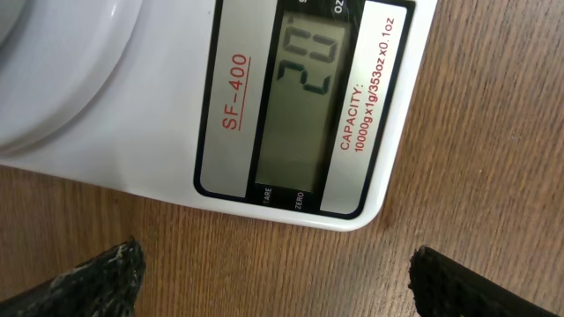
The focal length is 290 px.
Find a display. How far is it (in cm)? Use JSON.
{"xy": [314, 36], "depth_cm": 8.3}
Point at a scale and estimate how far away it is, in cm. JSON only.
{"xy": [227, 113], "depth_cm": 8.7}
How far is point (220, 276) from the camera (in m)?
0.124
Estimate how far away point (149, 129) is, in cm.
8.9
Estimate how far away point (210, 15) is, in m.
0.081
